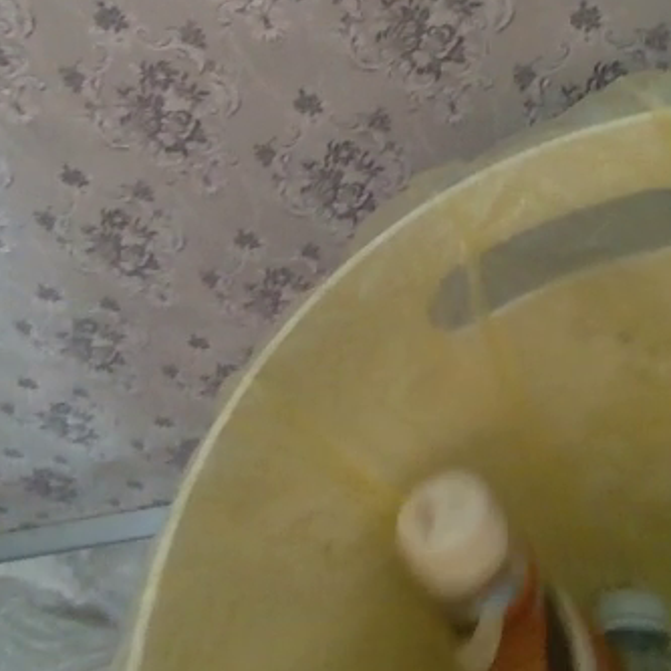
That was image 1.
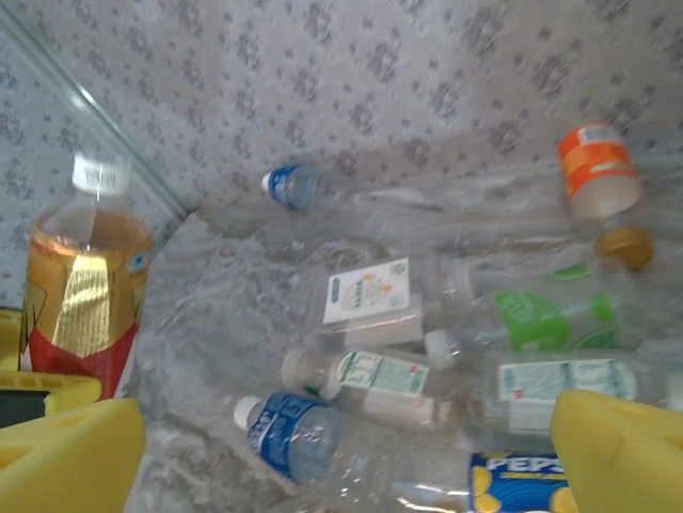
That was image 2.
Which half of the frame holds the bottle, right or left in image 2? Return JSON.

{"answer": "left"}

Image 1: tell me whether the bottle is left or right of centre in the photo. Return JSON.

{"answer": "right"}

